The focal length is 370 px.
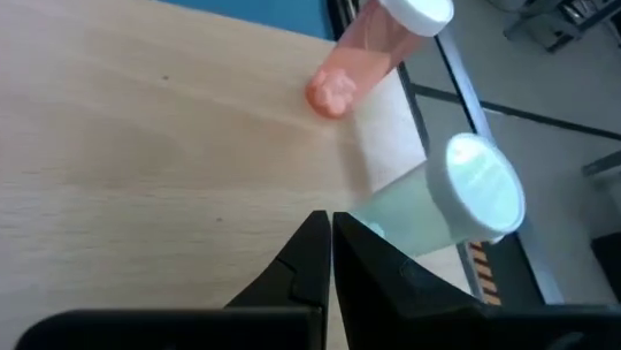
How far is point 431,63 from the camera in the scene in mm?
2136

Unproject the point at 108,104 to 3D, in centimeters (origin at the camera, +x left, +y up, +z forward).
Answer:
(6.5, 2.3, 11.9)

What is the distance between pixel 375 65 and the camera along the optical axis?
0.446 feet

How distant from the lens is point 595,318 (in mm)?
36

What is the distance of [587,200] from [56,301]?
281.9 cm

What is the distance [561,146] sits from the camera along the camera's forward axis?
8.024ft

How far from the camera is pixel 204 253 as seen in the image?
11.5 centimetres

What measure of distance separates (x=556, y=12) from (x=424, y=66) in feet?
5.53

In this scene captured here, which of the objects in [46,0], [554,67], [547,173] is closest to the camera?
[46,0]

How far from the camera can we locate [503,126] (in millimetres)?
2208

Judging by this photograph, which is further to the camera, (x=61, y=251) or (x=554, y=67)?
(x=554, y=67)

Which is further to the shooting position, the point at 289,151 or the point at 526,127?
the point at 526,127

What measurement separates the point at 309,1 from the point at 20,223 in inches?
16.23

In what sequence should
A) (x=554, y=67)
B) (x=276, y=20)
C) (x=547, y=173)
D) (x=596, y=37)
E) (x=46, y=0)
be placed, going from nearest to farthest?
(x=46, y=0), (x=276, y=20), (x=547, y=173), (x=554, y=67), (x=596, y=37)

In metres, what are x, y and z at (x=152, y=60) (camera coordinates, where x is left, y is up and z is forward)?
(0.057, 0.041, 0.133)

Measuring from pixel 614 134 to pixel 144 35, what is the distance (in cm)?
378.2

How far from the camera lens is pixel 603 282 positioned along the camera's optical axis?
1.99 meters

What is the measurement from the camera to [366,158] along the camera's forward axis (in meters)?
0.16

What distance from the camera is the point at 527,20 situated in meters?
2.88

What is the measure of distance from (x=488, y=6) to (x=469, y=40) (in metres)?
0.67

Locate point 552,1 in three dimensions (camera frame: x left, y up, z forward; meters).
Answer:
(-1.798, 1.284, 2.754)

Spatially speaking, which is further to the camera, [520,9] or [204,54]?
[520,9]

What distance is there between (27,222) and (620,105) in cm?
430.8
